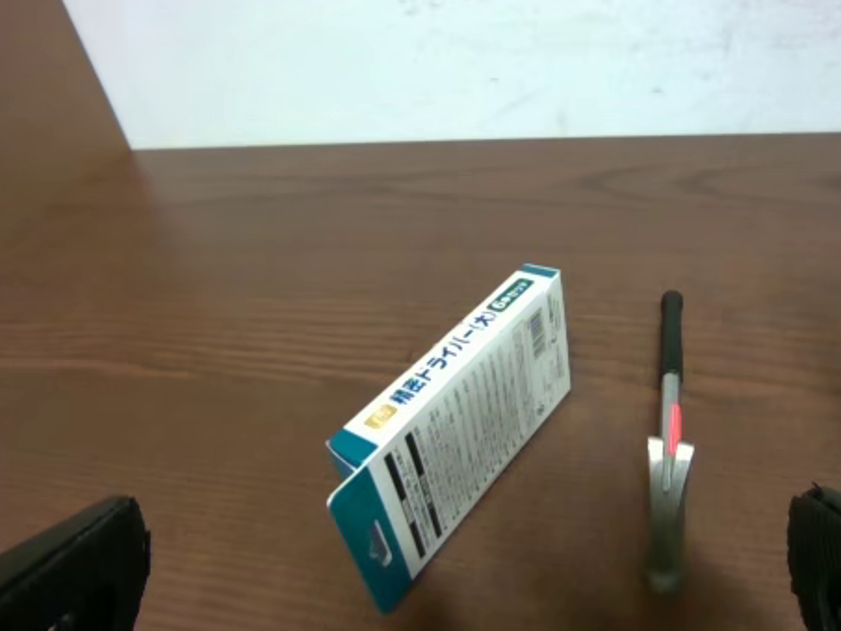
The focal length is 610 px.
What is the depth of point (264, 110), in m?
0.64
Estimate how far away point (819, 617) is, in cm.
8.4
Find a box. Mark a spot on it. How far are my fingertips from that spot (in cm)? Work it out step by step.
Where the fingertips would meet: pixel (483, 522), depth ≈ 9.5 cm
Box: pixel (424, 448), depth ≈ 23.0 cm
Forward = object depth − fingertip depth = 23.0 − 9.5 = 13.5 cm
Right of the fingertips ≈ -2.4 cm
Down from the fingertips ≈ 1.9 cm
Total distance = √(forward² + right² + down²) = √(13.5² + (-2.4)² + 1.9²) = 13.8 cm
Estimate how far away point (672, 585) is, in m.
0.24
